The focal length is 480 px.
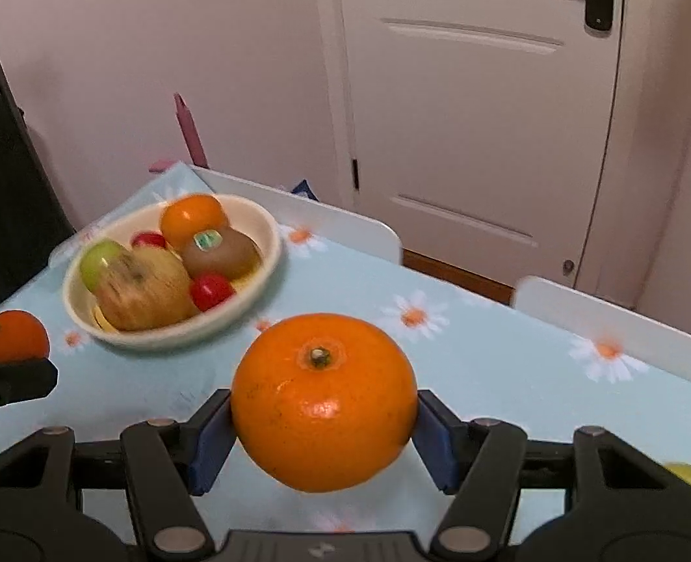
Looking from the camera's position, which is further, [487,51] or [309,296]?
[487,51]

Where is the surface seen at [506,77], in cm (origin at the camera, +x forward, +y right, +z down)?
(108.5, 40.4, -50.4)

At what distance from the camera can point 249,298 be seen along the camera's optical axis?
0.36 meters

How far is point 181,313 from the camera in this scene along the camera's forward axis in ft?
1.15

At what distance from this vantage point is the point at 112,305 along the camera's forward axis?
325 mm

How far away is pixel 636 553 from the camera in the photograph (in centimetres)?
4.8

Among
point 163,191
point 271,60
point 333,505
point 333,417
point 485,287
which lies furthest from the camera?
point 485,287

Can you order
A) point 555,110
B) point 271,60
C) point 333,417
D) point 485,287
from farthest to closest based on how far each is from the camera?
point 485,287
point 271,60
point 555,110
point 333,417

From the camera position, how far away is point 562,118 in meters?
1.06

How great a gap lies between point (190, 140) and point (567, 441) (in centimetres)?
61.0

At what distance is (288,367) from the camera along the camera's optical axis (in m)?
0.12

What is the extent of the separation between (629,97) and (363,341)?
1113mm

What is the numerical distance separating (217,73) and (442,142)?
644 millimetres

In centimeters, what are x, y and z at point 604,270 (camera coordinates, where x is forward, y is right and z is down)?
(122.8, 73.0, -2.9)

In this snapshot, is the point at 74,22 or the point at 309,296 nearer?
the point at 309,296

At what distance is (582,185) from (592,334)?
3.126 ft

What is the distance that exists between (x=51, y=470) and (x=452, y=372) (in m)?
0.29

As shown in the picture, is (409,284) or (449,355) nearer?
(449,355)

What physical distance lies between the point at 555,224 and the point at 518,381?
1066 millimetres

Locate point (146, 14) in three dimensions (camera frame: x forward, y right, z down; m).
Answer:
(0.834, -0.404, -0.555)

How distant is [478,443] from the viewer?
0.317 ft

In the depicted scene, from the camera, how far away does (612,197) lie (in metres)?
1.09

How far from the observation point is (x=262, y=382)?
120 mm
